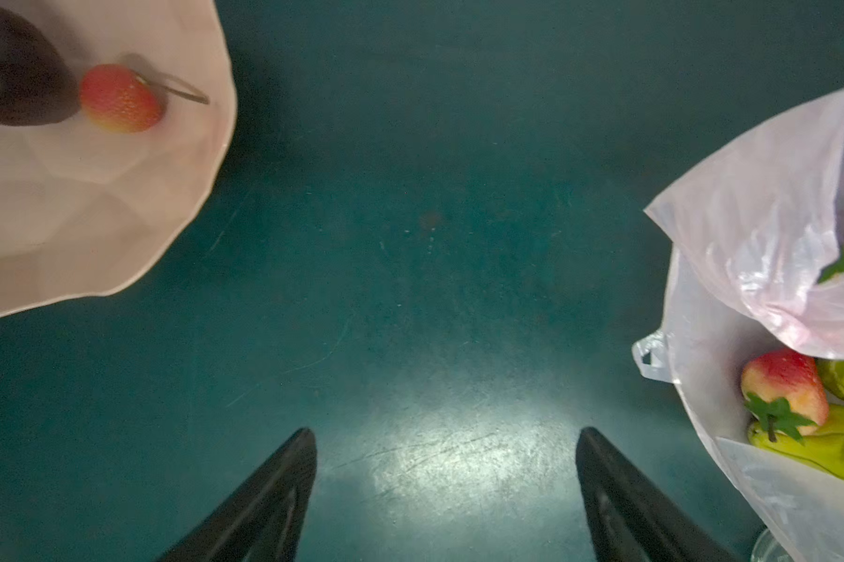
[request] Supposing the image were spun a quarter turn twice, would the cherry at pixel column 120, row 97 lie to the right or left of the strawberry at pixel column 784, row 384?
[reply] Right
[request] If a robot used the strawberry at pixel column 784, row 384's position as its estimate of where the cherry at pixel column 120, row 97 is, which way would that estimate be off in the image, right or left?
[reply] Right
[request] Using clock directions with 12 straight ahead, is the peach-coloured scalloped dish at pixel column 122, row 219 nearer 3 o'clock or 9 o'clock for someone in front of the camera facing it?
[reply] 3 o'clock
